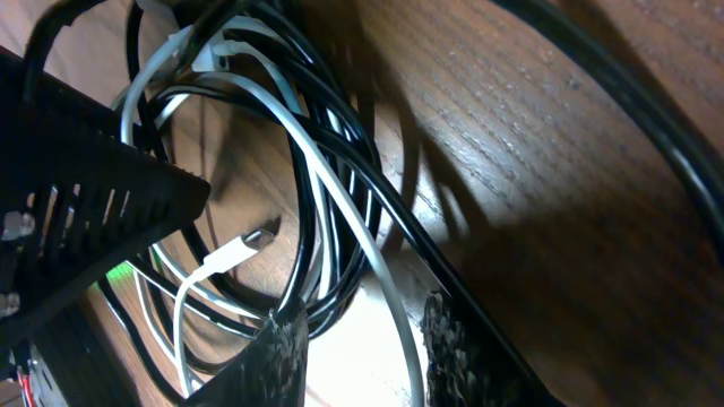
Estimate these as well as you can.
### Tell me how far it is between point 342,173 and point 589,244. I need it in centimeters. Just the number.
5.9

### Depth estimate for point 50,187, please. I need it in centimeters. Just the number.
7.7

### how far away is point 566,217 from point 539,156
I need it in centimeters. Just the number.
1.4

